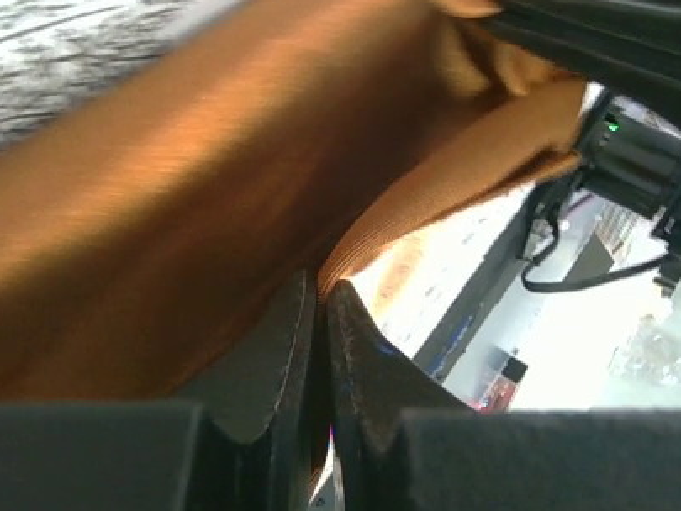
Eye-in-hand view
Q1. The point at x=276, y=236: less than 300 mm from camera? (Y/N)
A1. Y.

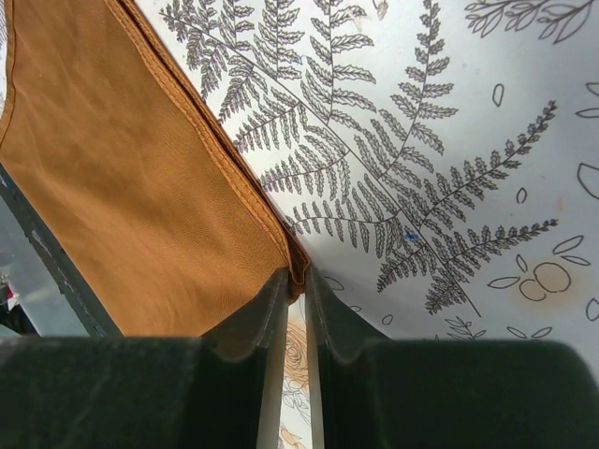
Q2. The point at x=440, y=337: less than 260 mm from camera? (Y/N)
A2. Y.

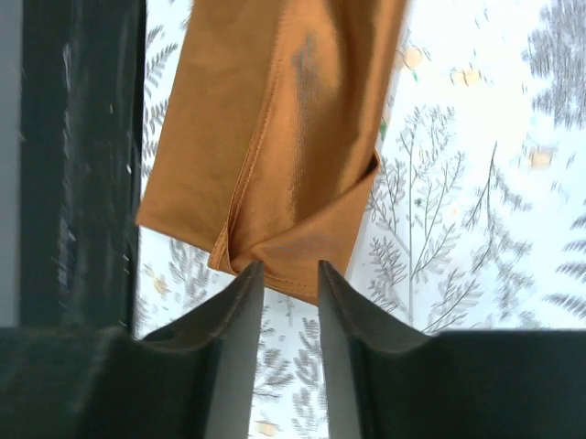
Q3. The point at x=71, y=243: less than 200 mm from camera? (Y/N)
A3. N.

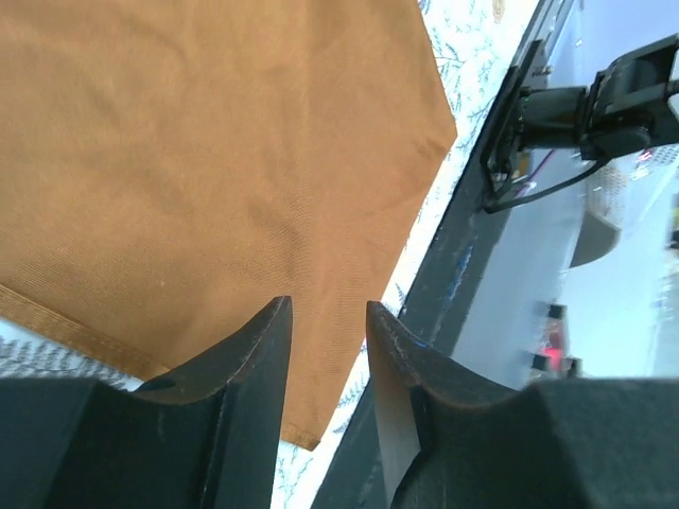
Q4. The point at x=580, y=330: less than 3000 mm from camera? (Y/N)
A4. Y.

